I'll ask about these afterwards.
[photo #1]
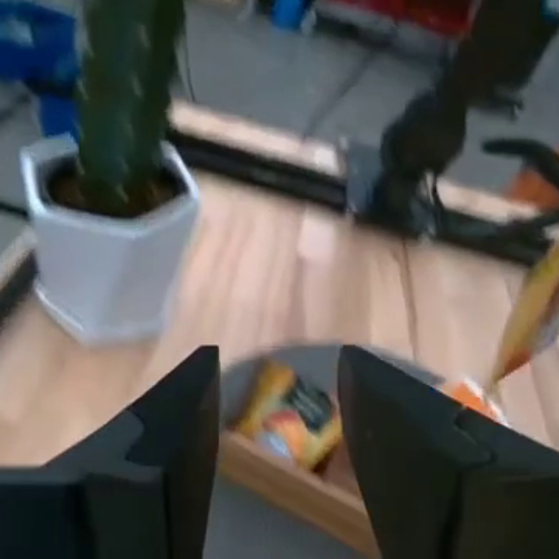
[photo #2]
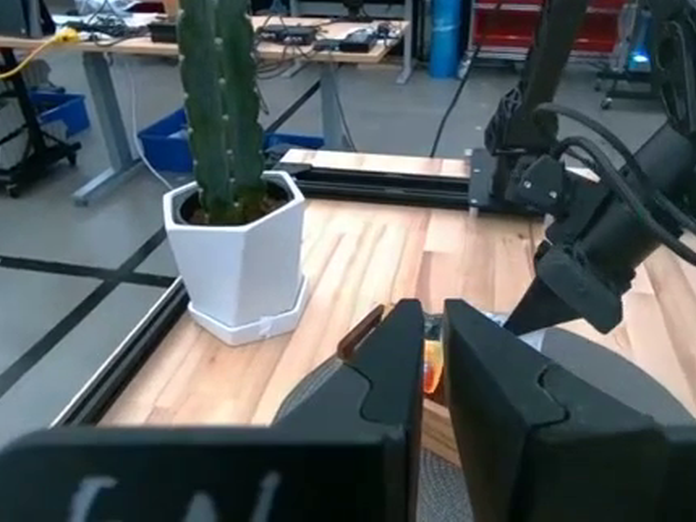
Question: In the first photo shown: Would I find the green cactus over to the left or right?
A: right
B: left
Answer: B

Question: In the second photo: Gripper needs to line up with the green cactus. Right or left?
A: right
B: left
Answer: B

